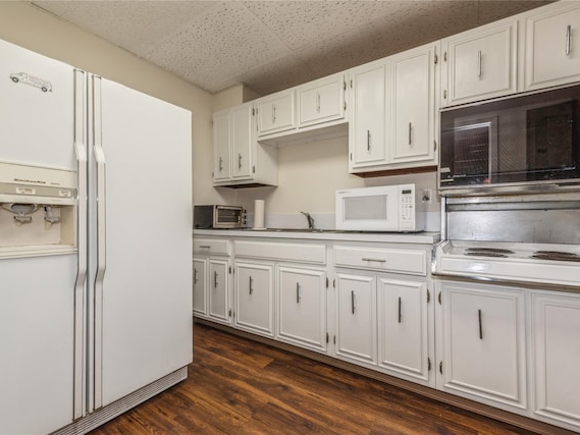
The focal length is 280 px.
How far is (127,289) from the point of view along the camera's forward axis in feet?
5.00

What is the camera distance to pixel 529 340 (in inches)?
51.8

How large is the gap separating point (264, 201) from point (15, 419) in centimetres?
225

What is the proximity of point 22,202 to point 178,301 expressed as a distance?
90 cm

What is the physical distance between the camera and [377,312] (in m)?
1.77

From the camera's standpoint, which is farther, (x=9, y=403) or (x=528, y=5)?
(x=528, y=5)

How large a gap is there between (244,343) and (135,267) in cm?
122

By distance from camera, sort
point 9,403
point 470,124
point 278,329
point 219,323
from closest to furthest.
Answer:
point 9,403 → point 470,124 → point 278,329 → point 219,323

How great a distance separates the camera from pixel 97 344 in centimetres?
140

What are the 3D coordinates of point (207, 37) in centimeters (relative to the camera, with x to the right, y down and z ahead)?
(-65, -143, 228)

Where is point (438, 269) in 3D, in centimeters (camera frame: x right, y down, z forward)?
(77, 27, 143)

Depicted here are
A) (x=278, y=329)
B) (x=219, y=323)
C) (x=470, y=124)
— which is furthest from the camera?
(x=219, y=323)

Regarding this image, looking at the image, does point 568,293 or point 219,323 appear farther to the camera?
point 219,323

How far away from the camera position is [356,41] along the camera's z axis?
2.26 metres

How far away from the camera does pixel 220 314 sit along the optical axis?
8.40ft

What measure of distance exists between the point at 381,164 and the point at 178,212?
1436 millimetres

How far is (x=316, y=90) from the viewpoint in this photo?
2.38 m

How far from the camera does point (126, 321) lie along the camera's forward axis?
1.52m

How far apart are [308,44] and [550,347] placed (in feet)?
8.31

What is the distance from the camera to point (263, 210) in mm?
2908

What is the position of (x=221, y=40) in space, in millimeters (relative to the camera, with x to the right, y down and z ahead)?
(-542, -1427, 2312)

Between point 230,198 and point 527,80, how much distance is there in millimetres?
2819
